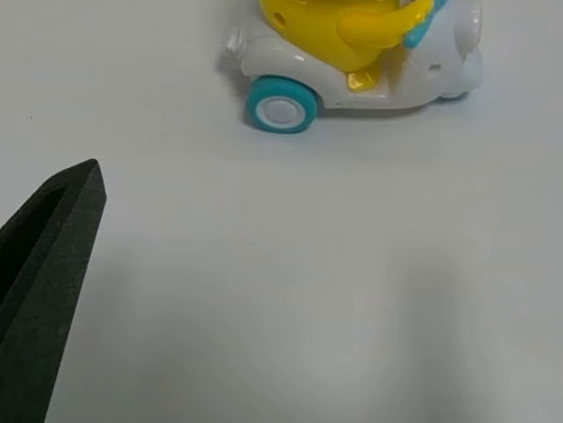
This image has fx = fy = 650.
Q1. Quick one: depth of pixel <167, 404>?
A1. Roughly 18.9 cm

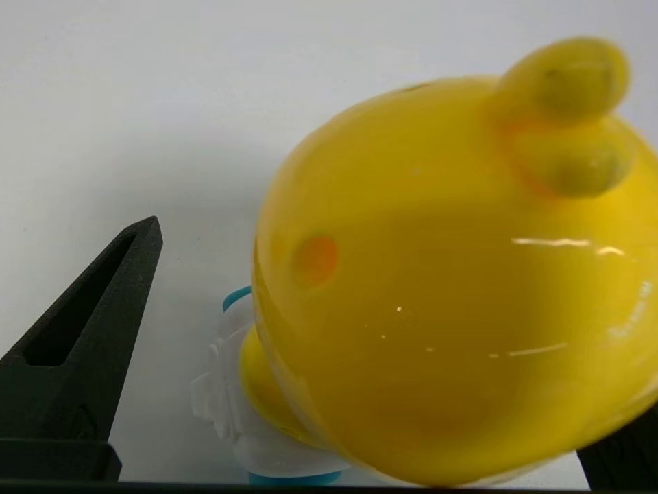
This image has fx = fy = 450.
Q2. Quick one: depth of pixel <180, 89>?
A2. Roughly 17.6 cm

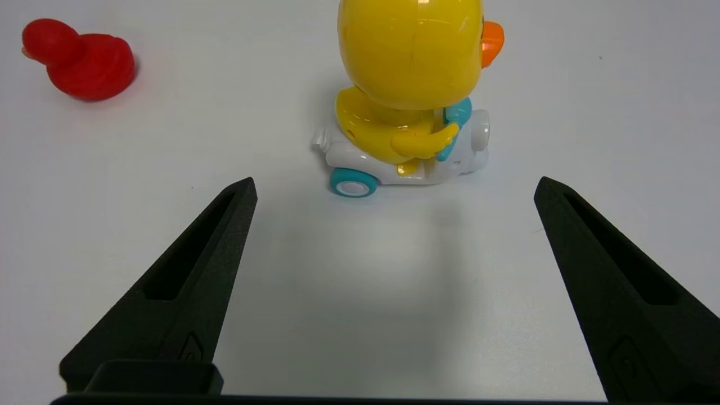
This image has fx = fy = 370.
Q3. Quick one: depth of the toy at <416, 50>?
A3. Roughly 11.5 cm

